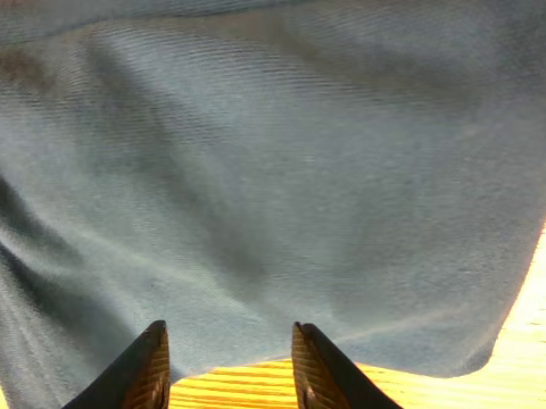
the spot at (200, 141) depth = 131 mm.
the spot at (87, 275) depth = 156 mm.
the spot at (41, 40) depth = 114 mm.
the spot at (484, 135) depth = 130 mm.
the spot at (408, 123) depth = 126 mm.
